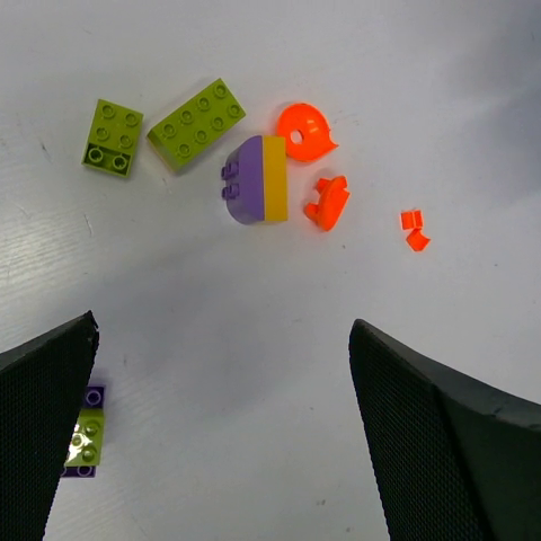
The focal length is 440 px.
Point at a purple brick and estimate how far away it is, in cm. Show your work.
Location: (242, 171)
Endpoints: (241, 145), (243, 224)
Apparent span = √((243 − 241)² + (224 − 145)²) = 79 px
True span ≈ 5.9 cm
Distance from the camera = focal length × true span / apparent span = 440 × 5.9 / 79 = 32.9 cm
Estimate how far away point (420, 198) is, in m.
0.42
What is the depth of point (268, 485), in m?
0.36
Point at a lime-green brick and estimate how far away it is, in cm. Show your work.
Location: (187, 132)
Endpoints: (159, 154), (232, 97)
Apparent span = √((232 − 159)² + (154 − 97)²) = 93 px
True span ≈ 6.6 cm
Distance from the camera = focal length × true span / apparent span = 440 × 6.6 / 93 = 31.2 cm
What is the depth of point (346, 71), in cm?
38.8
